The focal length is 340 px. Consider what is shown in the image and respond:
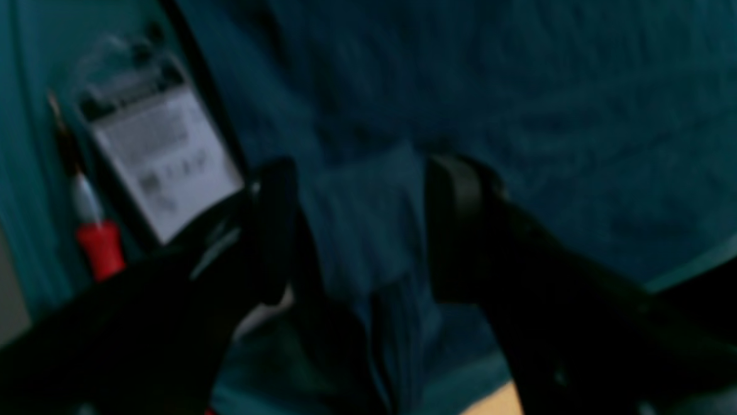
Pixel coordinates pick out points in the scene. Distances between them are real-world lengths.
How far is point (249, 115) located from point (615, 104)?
0.241 meters

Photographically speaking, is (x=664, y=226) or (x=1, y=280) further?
(x=664, y=226)

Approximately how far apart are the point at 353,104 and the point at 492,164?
0.309ft

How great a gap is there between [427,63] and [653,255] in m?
0.214

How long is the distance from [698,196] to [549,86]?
15.2cm

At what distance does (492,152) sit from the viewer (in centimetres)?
21.3

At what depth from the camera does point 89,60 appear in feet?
0.523

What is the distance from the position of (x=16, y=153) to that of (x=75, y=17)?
69mm

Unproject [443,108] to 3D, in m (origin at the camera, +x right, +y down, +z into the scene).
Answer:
(0.045, -0.060, 0.206)

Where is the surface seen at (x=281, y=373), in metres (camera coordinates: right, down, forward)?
(-0.047, 0.089, 0.183)

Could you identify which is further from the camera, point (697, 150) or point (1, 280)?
point (697, 150)

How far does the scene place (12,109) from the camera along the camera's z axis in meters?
0.155

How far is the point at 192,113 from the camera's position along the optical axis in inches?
6.21

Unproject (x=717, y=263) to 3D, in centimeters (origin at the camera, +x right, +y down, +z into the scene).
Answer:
(27.8, 4.4, 26.3)

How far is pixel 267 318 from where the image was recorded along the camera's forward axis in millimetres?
182

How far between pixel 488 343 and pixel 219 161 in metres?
0.191

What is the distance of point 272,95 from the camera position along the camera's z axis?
182 millimetres

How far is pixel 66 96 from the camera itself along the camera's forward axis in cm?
15.8

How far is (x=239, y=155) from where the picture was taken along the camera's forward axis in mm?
178

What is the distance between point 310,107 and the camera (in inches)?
7.41
